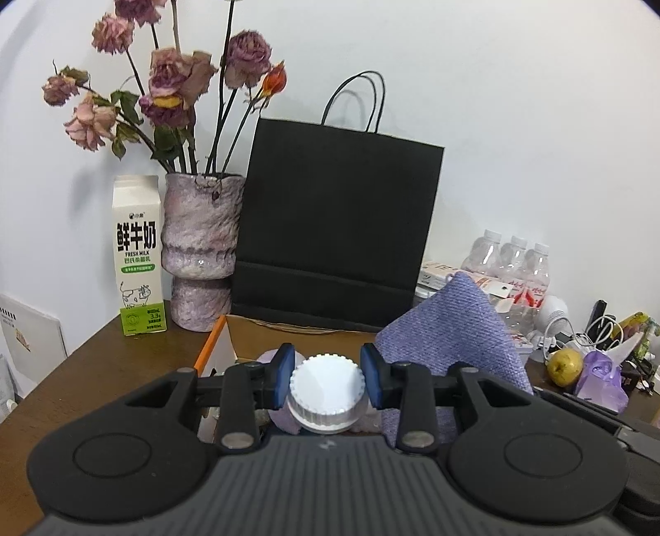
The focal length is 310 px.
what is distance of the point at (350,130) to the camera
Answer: 14.5 in.
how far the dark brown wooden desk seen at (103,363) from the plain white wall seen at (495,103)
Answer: 29.4 in.
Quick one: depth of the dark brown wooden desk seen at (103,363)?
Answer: 12.6 in.
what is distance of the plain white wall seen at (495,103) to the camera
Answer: 17.0 in.
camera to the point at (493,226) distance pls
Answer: 19.8 in.
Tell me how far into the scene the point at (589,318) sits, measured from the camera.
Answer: 21.8 in.
